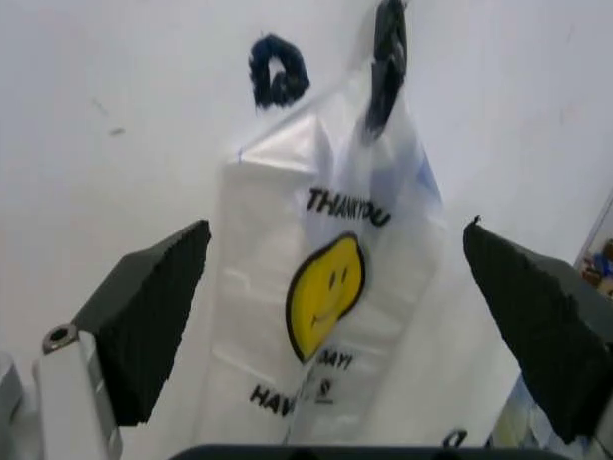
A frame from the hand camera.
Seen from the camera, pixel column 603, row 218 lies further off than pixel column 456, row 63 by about 0.194 m.
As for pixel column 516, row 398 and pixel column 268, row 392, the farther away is pixel column 516, row 398.
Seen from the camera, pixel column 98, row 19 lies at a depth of 0.267 m.
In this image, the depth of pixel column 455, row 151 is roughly 0.425 m.
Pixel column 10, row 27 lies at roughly 0.251 m from the camera.
